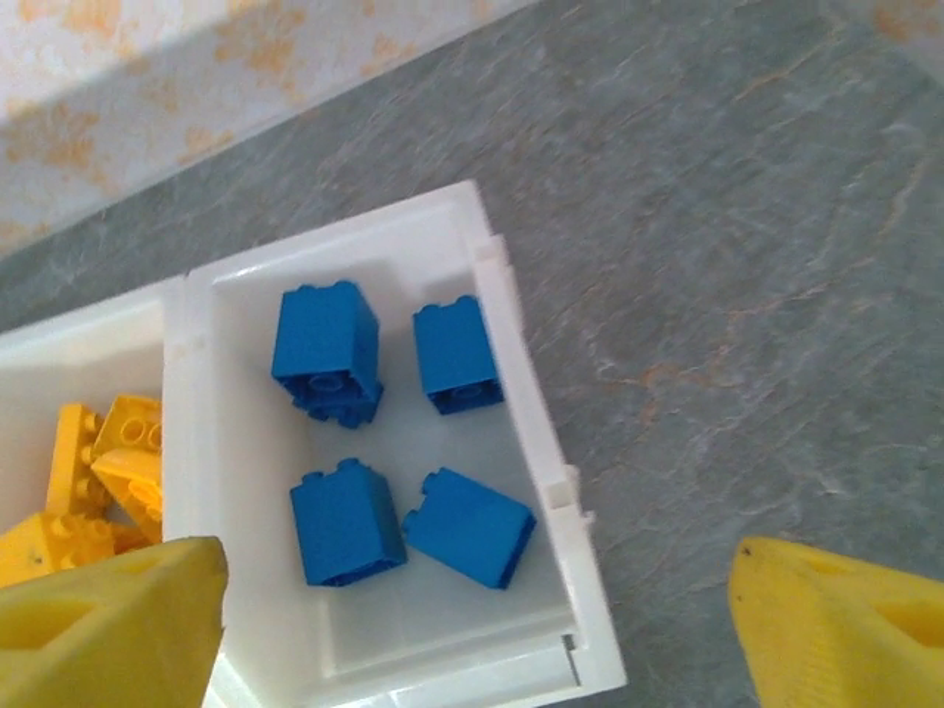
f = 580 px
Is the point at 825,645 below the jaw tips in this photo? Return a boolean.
true
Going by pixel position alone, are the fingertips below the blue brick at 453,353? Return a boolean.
true
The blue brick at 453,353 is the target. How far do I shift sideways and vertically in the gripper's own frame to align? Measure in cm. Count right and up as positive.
[-1.1, -3.5]
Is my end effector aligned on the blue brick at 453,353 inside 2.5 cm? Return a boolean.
false
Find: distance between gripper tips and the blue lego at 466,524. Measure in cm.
12.4
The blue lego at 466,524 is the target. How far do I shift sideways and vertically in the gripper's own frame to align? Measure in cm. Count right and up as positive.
[-0.5, -8.0]
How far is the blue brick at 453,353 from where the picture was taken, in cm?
24.3
